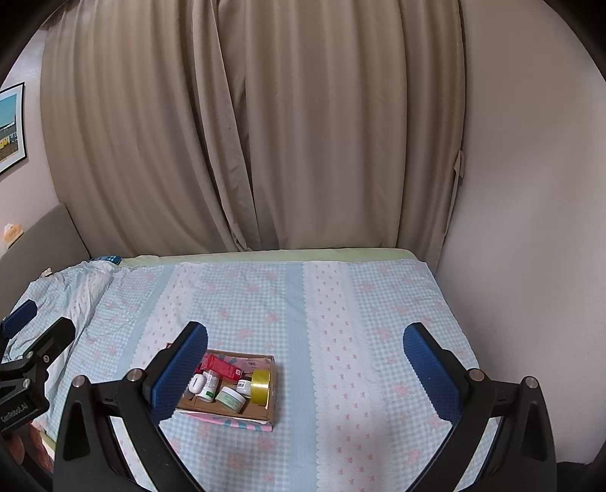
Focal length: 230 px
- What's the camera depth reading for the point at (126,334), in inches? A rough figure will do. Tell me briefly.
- Somewhere near 25 inches.
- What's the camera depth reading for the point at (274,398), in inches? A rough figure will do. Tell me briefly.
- Somewhere near 19 inches.
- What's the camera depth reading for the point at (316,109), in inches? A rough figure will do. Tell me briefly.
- Somewhere near 28 inches.
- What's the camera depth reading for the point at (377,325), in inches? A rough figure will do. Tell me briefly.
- Somewhere near 27 inches.
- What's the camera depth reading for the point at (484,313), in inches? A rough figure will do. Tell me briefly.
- Somewhere near 26 inches.
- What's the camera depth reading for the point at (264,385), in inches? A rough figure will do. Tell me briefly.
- Somewhere near 19 inches.
